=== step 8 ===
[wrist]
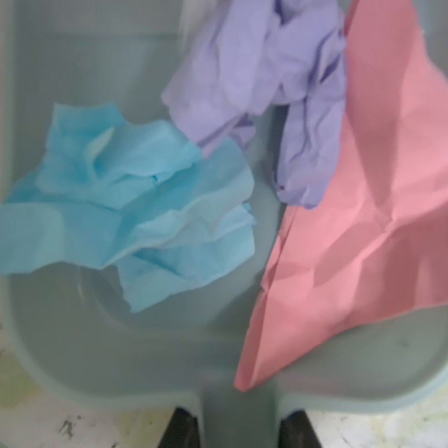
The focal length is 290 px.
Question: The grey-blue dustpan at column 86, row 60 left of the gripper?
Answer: Yes.

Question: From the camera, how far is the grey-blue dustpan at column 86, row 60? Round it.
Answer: 9 centimetres.

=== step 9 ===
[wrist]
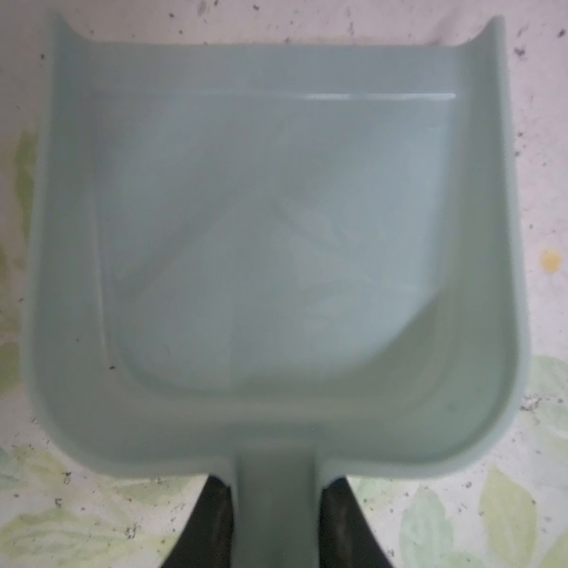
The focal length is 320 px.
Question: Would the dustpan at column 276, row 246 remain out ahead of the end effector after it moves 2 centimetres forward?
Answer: Yes.

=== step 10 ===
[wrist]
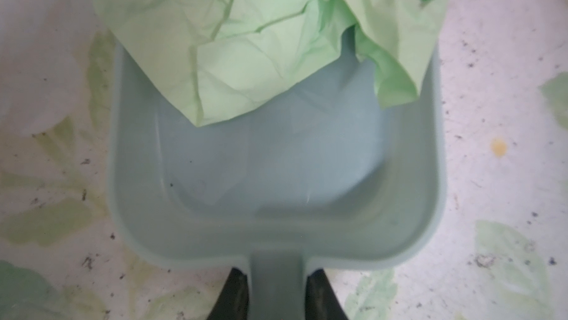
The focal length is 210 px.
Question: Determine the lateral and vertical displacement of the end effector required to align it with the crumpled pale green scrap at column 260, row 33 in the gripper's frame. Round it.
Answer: 1 centimetre left / 8 centimetres up.

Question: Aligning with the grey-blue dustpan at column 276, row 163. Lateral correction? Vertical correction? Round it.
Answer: 0 centimetres right / 3 centimetres up.

